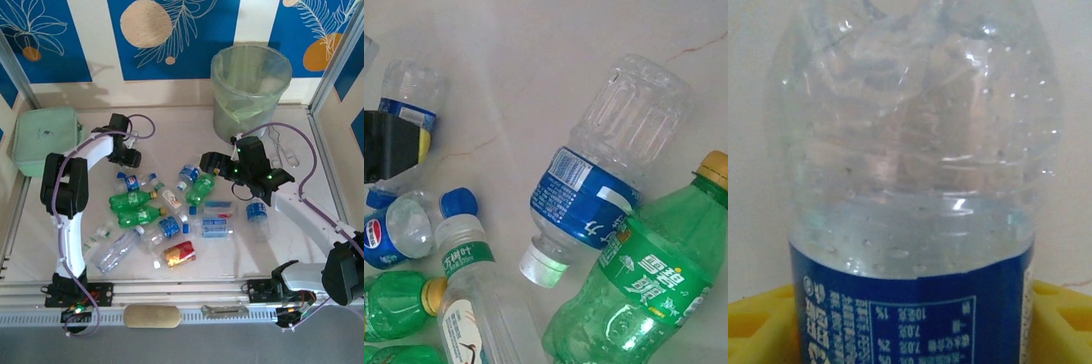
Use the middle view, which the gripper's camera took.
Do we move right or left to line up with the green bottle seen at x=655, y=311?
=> right
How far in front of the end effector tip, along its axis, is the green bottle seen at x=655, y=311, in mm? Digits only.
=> 78
